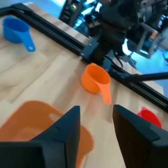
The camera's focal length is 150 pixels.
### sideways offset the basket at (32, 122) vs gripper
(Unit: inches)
4.2 inches to the left

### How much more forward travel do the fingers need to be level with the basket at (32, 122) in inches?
5.8 inches

